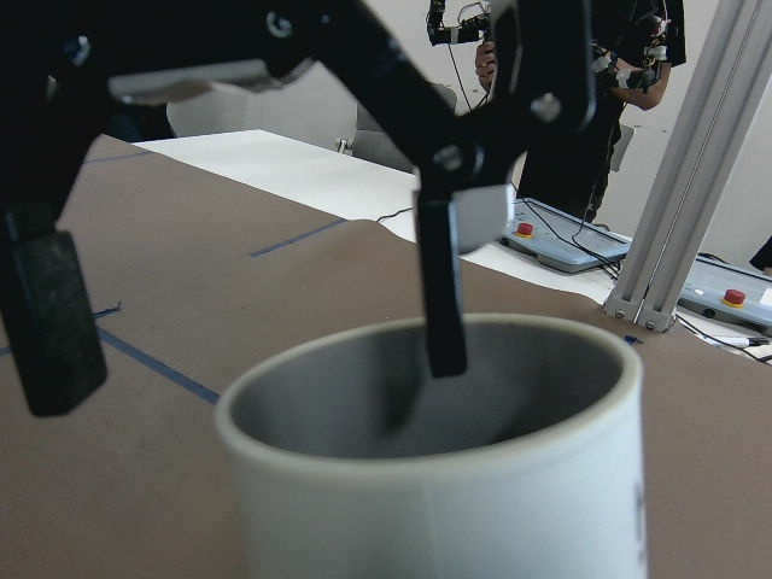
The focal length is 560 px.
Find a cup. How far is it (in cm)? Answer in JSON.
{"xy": [379, 469], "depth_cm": 8.7}
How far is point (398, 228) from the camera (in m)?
1.093
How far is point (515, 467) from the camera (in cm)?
8.8
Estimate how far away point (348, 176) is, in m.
1.375
